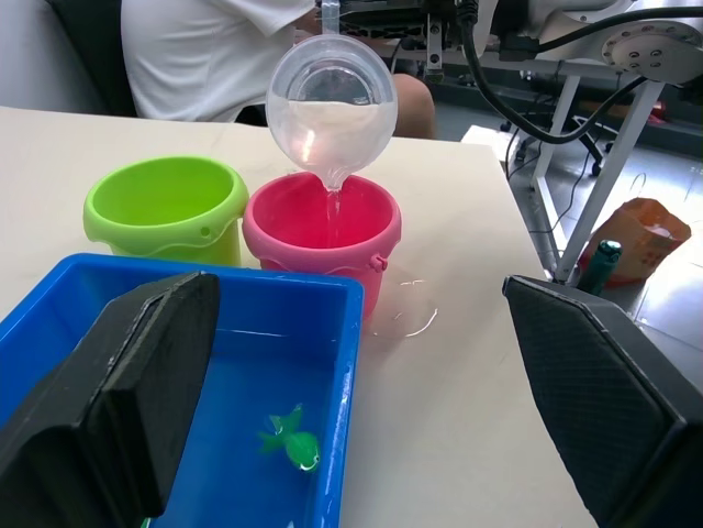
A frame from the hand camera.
Question: Estimate how far from the lens the pink bucket near x=321, y=234 is. Report lengths in millimetres.
Answer: I'd estimate 370 mm.

Question: In the actual world, the spot at x=492, y=264 is how far from the pink bucket near x=321, y=234, in millimetres?
Answer: The distance is about 174 mm.

Question: Could you tell me how far apart the spot at x=390, y=384 and the spot at x=617, y=381 really are, in millimetres?
Answer: It comes to 256 mm.

Question: Check whether the distance from the camera to the spot at x=92, y=83 is below 2000 mm. (yes/no)
Answer: yes

Question: What is the depth value of the spot at x=390, y=384, in millimetres?
Answer: The camera is 309 mm from the spot at x=390, y=384.

Question: Now find how far the spot at x=503, y=239 is from the spot at x=674, y=234. Report lengths in millimetres.
Answer: ~1188 mm

Question: Quick one: depth of the spot at x=503, y=239, in millimetres?
Answer: 459 mm from the camera.

